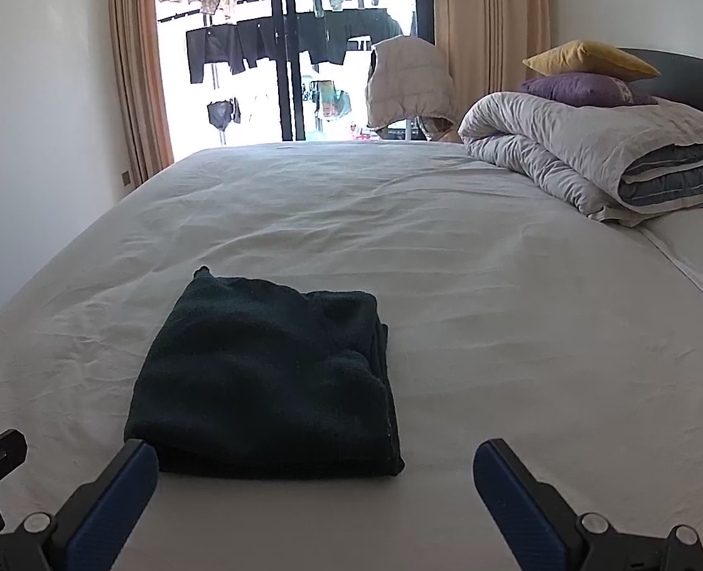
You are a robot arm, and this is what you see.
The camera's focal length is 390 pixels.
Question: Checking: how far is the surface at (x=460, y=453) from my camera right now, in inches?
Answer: Approximately 11.7 in

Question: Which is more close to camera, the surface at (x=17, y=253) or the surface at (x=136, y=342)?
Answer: The surface at (x=136, y=342)

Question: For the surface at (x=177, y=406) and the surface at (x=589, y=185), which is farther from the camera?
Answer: The surface at (x=589, y=185)

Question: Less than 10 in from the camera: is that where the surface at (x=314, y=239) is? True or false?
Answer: False

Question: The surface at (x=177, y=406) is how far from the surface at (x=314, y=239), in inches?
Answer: Approximately 17.3 in

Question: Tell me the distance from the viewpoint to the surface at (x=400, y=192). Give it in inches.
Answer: Approximately 35.6 in

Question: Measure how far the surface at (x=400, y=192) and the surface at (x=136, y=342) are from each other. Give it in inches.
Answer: Approximately 27.1 in

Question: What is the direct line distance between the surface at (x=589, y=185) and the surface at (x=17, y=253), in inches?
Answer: Approximately 79.9 in

